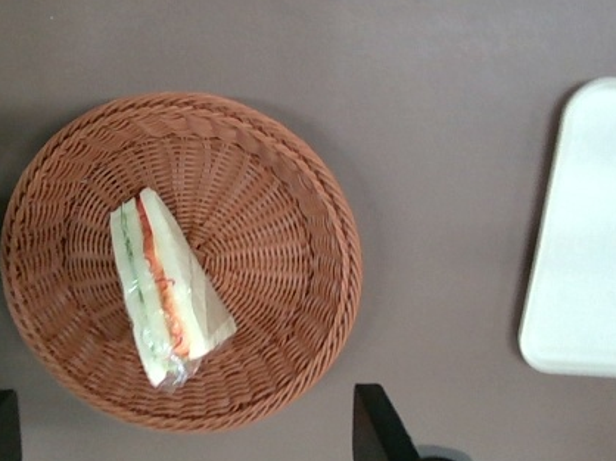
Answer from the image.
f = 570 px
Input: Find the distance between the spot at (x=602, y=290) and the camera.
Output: 54.0 centimeters
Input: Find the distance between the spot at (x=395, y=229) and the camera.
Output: 51.4 centimeters
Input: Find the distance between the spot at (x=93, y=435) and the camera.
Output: 56.0 centimeters
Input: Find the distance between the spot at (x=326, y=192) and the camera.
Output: 44.4 centimeters
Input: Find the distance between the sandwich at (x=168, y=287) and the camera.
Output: 42.0 centimeters
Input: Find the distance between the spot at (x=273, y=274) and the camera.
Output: 50.3 centimeters
